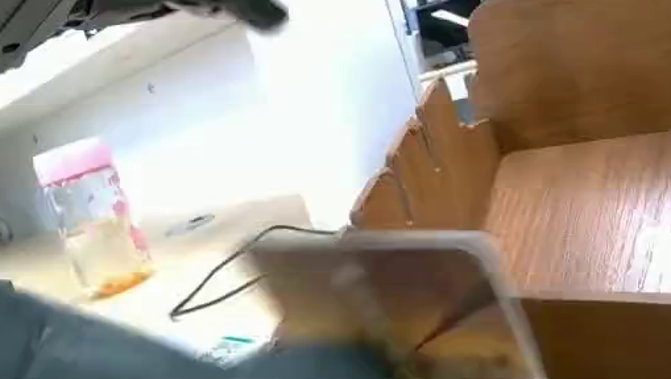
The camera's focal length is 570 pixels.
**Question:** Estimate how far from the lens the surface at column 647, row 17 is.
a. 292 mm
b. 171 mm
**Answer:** b

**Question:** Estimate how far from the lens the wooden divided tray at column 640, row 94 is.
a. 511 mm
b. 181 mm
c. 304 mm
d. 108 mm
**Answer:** b

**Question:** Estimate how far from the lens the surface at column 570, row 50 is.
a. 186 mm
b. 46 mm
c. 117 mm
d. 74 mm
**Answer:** a

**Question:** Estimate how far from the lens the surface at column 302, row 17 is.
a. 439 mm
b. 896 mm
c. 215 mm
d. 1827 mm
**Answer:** a

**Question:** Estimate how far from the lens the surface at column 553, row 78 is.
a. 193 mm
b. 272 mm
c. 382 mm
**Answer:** a

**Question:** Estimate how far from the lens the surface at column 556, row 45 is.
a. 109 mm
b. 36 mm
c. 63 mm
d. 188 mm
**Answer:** d

